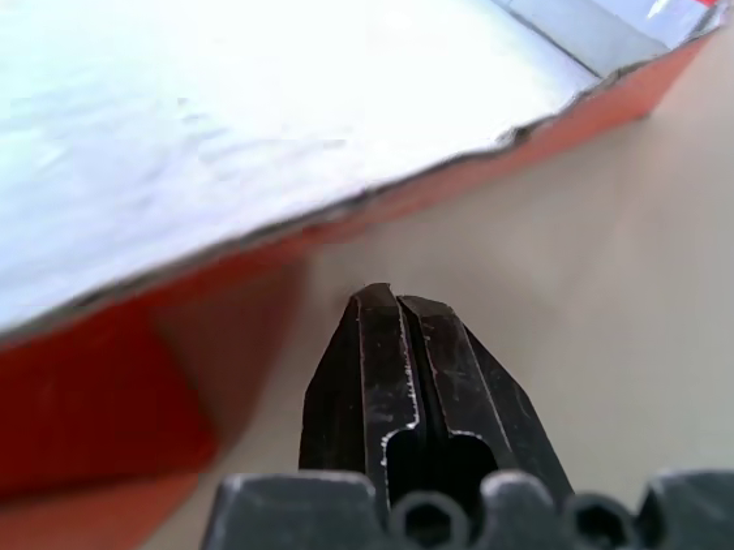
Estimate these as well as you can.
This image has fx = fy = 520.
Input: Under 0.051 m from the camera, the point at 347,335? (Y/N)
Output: N
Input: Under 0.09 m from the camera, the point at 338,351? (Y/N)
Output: Y
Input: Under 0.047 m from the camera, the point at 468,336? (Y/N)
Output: N
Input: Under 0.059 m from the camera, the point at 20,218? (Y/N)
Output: N
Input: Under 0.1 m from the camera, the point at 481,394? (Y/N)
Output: Y
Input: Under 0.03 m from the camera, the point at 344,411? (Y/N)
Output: N
